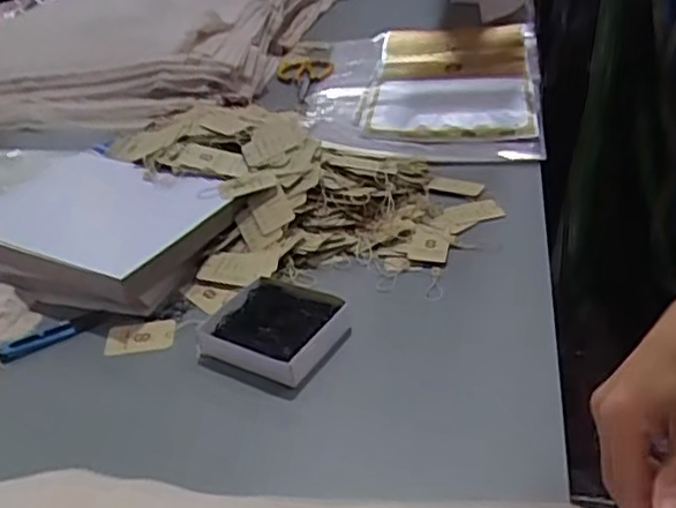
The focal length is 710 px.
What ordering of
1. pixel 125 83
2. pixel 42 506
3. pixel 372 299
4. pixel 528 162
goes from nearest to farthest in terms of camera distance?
pixel 42 506
pixel 372 299
pixel 528 162
pixel 125 83

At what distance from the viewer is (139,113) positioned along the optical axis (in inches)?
44.45

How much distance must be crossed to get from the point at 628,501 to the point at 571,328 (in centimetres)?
80.5

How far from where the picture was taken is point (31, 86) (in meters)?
1.203

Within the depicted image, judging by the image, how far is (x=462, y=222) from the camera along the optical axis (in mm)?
799

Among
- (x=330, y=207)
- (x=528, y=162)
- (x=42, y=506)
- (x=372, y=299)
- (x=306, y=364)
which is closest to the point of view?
(x=42, y=506)

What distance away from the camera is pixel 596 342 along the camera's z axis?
4.008 ft

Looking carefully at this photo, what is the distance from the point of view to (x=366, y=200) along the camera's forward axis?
2.581 feet

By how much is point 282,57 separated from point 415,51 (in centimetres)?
24.9

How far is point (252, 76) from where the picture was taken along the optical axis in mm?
1180

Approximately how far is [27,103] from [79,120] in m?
0.116

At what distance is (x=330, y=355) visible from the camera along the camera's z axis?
24.77 inches

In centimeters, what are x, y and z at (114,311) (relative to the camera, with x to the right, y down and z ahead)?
(-22.2, 5.7, 71.0)

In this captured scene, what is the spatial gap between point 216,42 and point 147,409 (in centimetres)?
74.0

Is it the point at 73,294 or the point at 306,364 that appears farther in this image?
the point at 73,294

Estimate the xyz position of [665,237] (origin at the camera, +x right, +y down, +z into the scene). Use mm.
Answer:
(502, -26, 1097)

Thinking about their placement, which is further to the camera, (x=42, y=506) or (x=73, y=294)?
(x=73, y=294)

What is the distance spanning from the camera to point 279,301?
0.683 m

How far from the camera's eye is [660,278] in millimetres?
1135

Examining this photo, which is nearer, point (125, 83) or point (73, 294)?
point (73, 294)

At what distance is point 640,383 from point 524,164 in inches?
21.34

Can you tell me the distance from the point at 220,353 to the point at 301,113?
1.937 feet

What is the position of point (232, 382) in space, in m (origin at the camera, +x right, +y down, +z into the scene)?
(-0.091, 0.110, 0.613)
